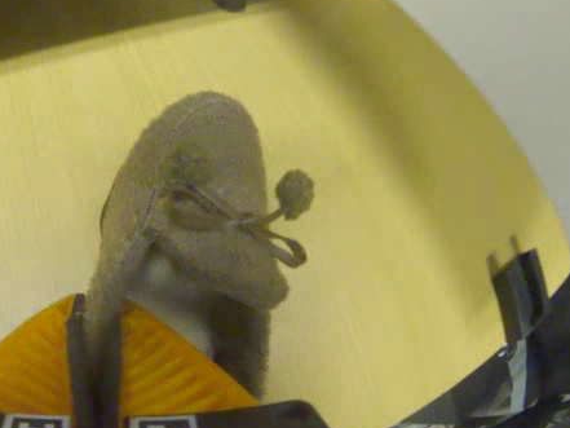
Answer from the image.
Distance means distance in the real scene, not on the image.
| d(the spot at x=252, y=29, the spot at x=98, y=172) | 19.3 cm |
| the spot at x=288, y=316 to the spot at x=70, y=49 straight line | 25.4 cm |
| which farther the spot at x=98, y=172 vs the spot at x=252, y=29 | the spot at x=252, y=29 |
| depth excess of the spot at x=358, y=91 over the spot at x=85, y=142 | 10.0 cm |
| depth reading for the spot at x=288, y=316 | 24.3 cm |
| camera-to-spot at x=70, y=49 distance | 25.2 cm |
